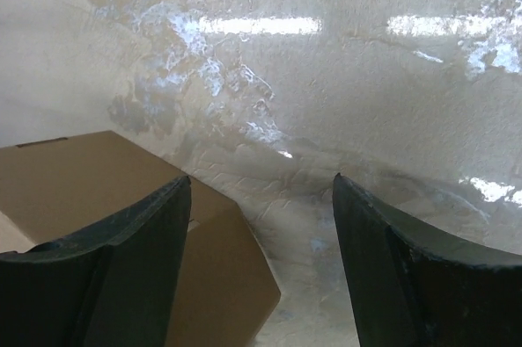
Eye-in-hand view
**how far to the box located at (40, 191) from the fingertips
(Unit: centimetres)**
10.4 centimetres, roughly.

